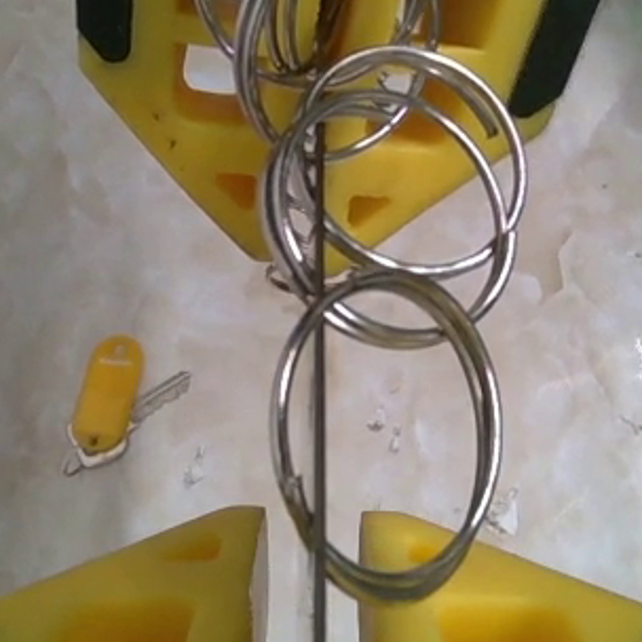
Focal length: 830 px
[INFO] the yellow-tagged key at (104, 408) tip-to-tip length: 0.049 metres
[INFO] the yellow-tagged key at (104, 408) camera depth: 0.327 metres
